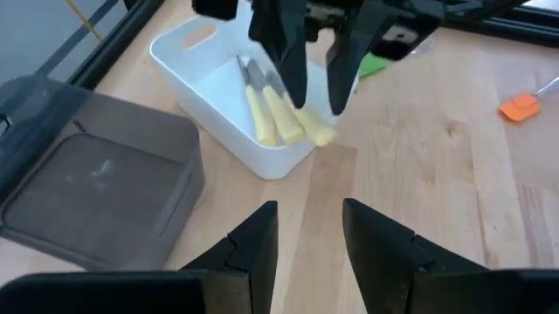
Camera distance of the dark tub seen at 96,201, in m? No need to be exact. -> Roughly 0.29 m from the viewpoint.
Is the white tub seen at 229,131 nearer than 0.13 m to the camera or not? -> No
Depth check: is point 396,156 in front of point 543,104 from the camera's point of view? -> Yes
